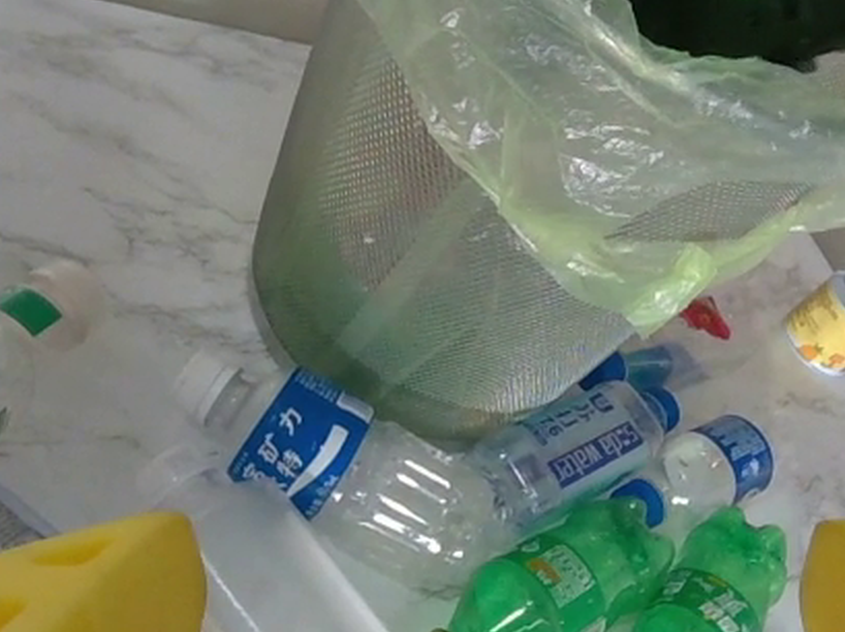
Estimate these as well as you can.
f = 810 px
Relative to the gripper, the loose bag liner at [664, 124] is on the right.
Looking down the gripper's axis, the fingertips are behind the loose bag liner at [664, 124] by 17.7 centimeters.
